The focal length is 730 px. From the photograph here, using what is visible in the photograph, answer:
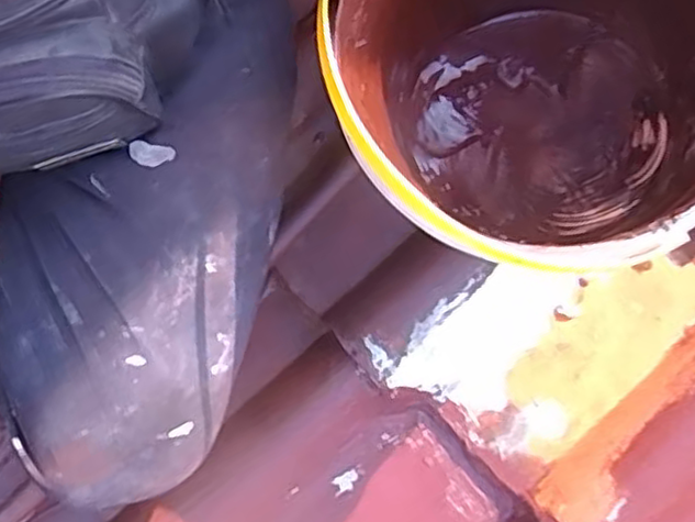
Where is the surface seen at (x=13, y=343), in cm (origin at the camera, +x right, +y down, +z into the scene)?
(-18.7, 4.3, 41.3)

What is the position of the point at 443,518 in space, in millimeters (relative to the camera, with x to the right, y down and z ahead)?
(67, 180, 567)

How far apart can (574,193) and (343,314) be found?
180mm

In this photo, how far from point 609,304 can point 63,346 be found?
37.0cm

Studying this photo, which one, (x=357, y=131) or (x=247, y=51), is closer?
(x=357, y=131)

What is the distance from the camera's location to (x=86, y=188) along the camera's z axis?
1.326ft

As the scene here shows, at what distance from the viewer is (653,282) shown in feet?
1.78

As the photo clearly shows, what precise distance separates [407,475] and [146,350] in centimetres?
25.0

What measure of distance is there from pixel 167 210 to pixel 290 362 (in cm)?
19.7

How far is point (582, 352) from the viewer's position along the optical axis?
21.54 inches

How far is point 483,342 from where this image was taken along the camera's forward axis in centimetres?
54.3

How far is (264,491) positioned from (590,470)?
0.23m

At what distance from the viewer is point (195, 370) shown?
42.4 centimetres

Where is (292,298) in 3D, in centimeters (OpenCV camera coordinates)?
(-4.4, 2.5, 57.3)

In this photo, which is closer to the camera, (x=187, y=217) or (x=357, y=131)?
(x=357, y=131)

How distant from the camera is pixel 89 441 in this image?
40.9 cm

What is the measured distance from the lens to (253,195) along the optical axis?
0.43 m

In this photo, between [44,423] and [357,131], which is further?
[44,423]

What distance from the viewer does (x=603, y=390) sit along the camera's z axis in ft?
1.78

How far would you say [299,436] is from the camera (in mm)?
570

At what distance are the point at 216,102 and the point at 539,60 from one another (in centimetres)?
23.6
